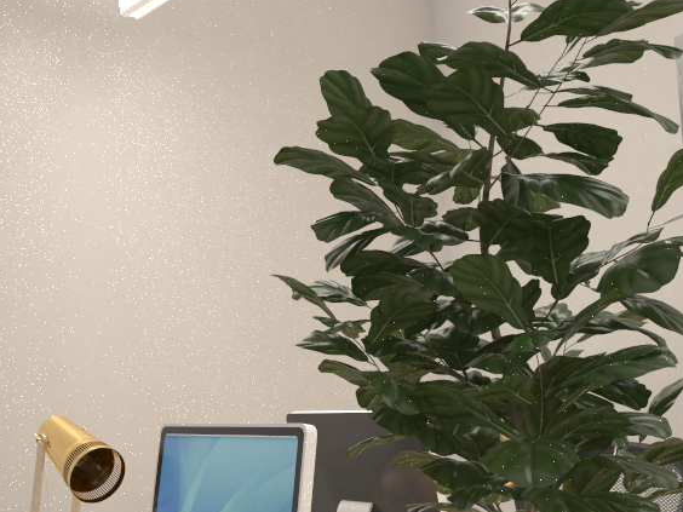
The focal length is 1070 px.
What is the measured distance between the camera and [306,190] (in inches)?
153

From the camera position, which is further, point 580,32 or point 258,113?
point 258,113

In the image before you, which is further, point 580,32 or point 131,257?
point 131,257

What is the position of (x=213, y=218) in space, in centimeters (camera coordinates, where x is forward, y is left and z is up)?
(362, 43, 13)

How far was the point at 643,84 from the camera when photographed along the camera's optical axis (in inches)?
144

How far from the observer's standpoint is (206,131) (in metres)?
3.64

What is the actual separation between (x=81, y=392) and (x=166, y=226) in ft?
2.04

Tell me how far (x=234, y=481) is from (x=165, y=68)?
78.9 inches

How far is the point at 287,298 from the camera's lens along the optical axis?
12.4 ft

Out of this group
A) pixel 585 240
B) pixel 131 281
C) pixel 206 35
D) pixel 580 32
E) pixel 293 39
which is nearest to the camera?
pixel 585 240

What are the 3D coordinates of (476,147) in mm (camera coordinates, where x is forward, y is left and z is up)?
(4207, -512, 416)

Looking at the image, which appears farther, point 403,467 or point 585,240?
point 403,467

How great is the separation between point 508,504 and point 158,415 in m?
1.42

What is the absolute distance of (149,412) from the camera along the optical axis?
3364 mm

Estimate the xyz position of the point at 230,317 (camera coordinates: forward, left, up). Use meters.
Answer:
(3.61, 0.37, -0.21)

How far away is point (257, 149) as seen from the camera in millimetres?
3773

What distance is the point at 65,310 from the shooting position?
10.6ft

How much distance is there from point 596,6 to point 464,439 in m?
0.47

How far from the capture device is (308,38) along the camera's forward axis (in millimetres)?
3985

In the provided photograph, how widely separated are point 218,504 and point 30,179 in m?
1.63

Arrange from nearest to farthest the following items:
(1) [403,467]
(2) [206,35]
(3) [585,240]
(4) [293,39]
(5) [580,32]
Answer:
(3) [585,240] → (5) [580,32] → (1) [403,467] → (2) [206,35] → (4) [293,39]

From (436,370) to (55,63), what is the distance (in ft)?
7.96

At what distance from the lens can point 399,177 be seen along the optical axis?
1143mm
